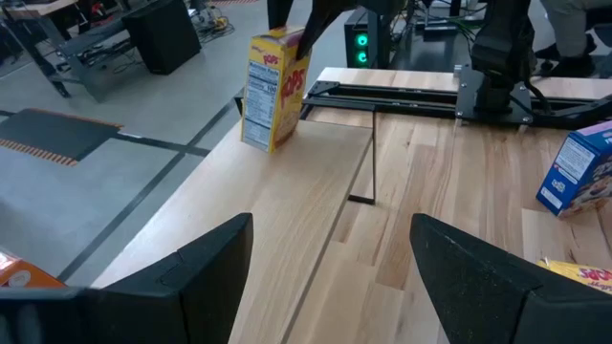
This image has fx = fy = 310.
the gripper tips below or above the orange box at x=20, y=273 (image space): above
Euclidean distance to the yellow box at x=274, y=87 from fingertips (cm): 23.6
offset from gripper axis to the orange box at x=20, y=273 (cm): 16.9 left; 5.4 down
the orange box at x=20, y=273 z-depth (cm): 17.0
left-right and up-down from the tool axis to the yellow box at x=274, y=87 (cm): 4.5 left; 3.1 up
